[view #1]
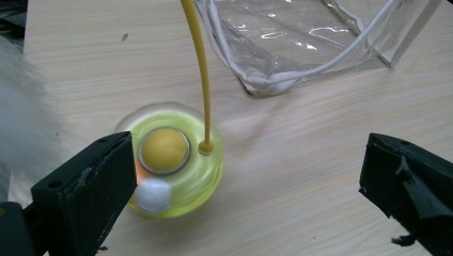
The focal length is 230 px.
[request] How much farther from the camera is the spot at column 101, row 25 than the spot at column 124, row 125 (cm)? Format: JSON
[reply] {"value_cm": 12.4}
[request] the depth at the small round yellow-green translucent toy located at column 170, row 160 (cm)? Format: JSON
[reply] {"value_cm": 16.4}
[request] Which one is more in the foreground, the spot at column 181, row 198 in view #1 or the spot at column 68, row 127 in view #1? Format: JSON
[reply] {"value": "spot at column 181, row 198 in view #1"}
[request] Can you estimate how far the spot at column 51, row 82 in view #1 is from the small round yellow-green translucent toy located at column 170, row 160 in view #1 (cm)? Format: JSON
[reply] {"value_cm": 18.8}
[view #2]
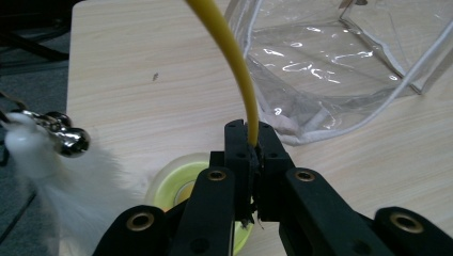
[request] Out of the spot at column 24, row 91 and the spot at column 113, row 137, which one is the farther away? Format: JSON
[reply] {"value": "spot at column 24, row 91"}
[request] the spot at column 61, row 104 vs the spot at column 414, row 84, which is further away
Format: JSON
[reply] {"value": "spot at column 61, row 104"}
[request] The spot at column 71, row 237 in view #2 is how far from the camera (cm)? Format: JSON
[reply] {"value_cm": 20.9}
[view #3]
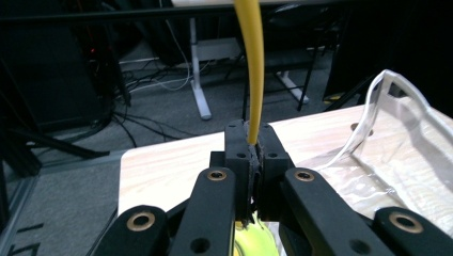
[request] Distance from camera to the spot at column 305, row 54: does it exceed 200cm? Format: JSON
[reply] {"value": false}
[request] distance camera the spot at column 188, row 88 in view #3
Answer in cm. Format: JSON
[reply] {"value_cm": 199.7}
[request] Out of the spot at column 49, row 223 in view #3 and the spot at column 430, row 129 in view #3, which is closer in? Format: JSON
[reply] {"value": "spot at column 430, row 129 in view #3"}
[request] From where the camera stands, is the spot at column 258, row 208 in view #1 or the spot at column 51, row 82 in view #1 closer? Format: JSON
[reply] {"value": "spot at column 258, row 208 in view #1"}
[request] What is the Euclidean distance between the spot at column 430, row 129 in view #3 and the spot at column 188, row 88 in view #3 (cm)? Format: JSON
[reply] {"value_cm": 183.7}
